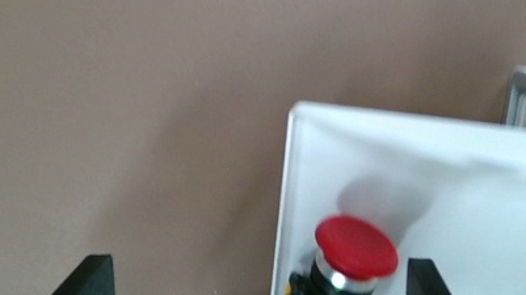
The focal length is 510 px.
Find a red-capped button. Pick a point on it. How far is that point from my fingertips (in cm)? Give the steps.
Where the fingertips would meet: at (265, 271), depth ≈ 16.4 cm
Red-capped button: at (357, 249), depth ≈ 20.9 cm
Ahead = object depth - fingertip depth = 20.9 - 16.4 = 4.5 cm
Right of the fingertips ≈ 3.5 cm
Down from the fingertips ≈ 0.7 cm
Straight-line distance = √(ahead² + right² + down²) = √(4.5² + 3.5² + 0.7²) = 5.7 cm
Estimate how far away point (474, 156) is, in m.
0.187
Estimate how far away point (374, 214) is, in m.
0.225
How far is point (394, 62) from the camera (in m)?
0.370
